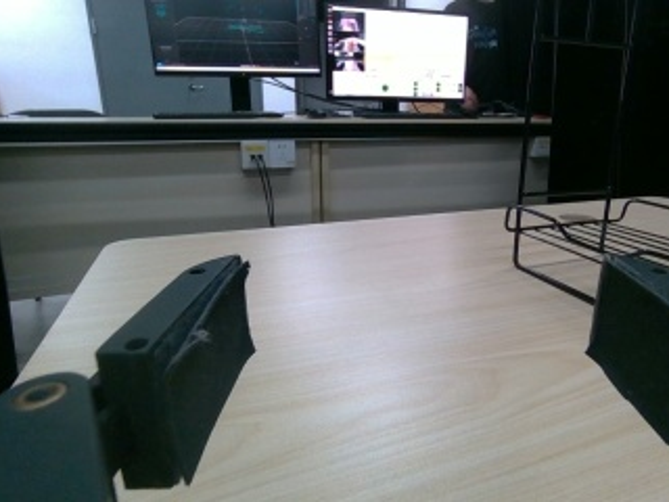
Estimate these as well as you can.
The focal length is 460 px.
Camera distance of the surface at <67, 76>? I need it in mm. The camera is 2885mm from the surface at <67, 76>.
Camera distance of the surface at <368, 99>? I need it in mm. The camera is 1731mm from the surface at <368, 99>.
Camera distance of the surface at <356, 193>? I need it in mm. The camera is 1496mm from the surface at <356, 193>.
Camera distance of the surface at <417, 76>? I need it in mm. The camera is 1717mm from the surface at <417, 76>.
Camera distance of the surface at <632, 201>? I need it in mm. The camera is 596mm from the surface at <632, 201>.
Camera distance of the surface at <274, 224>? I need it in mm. The camera is 1439mm from the surface at <274, 224>.
